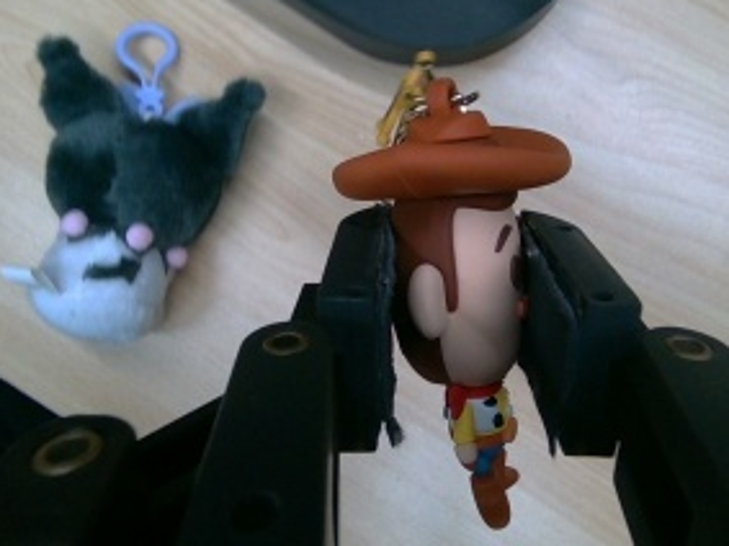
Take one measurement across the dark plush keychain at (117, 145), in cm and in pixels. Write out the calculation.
Actual span ≈ 13.8 cm
Edge pixels: (36, 309), (172, 37)
Span in pixels = √((172 - 36)² + (309 - 37)²) = 304 px
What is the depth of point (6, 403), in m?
0.280
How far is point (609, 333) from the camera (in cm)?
7.6
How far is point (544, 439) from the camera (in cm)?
27.3
